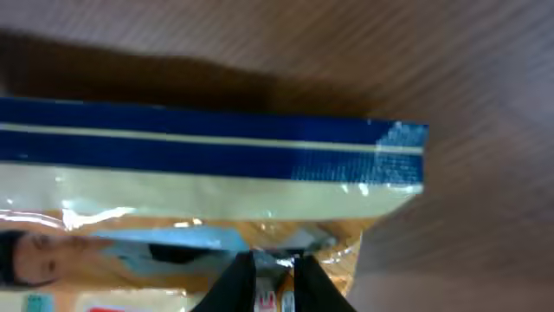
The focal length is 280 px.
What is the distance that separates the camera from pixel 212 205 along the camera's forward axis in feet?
0.240

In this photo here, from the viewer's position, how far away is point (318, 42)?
61 millimetres

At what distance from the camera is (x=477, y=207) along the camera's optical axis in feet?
0.247

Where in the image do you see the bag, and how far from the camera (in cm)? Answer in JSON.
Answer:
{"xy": [199, 195], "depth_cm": 7.2}

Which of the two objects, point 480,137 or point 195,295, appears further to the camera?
point 195,295

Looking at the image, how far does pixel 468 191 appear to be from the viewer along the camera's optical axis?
7.3cm

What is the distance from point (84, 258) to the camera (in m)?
0.089

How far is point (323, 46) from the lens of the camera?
62 mm

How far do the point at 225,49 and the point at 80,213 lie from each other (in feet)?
0.199

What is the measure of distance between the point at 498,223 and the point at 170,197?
0.293 ft

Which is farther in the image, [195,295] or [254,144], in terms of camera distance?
[195,295]

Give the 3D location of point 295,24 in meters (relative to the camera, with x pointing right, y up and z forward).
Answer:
(0.005, 0.028, 0.060)

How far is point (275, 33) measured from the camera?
0.203ft

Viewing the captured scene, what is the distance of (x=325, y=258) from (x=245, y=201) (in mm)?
32

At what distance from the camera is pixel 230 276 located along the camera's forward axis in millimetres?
70

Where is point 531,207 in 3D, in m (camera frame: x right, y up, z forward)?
(0.067, -0.014, 0.073)

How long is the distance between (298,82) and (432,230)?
5.8cm
